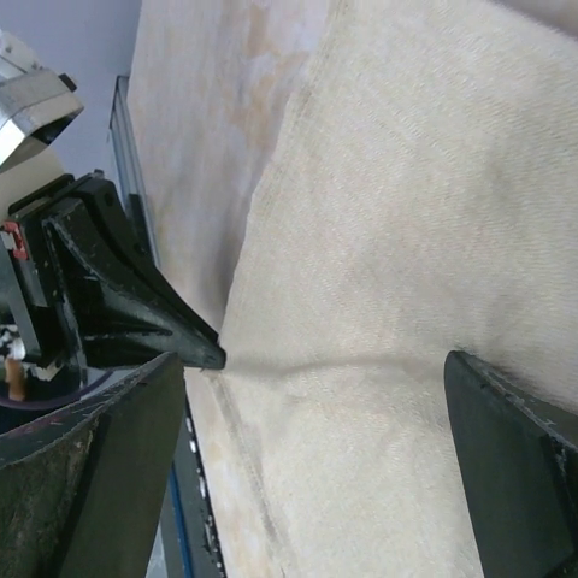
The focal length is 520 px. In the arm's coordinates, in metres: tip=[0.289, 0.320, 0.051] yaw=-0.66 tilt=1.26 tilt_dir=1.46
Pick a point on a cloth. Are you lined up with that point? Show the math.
Cloth: at (518, 210)
Where the gripper would land if lowered straight down: (417, 360)
Error right in the picture ≈ 0.043 m
Error up in the picture ≈ 0.041 m
Picture right, in the arm's axes = (cos(yaw), sin(yaw)) = (cos(-0.66), sin(-0.66)) = (0.790, -0.613)
Picture up, in the arm's axes = (-sin(yaw), cos(yaw)) = (0.613, 0.790)
Move = error right * picture right + error up * picture up = 0.043 * (0.790, -0.613) + 0.041 * (0.613, 0.790) = (0.059, 0.006) m
Target = tip + move = (0.289, 0.320) + (0.059, 0.006) = (0.348, 0.326) m
Length of the move = sqrt(0.059^2 + 0.006^2) = 0.059 m
Lined up (within 0.02 m)? 0.059 >= 0.02, so no
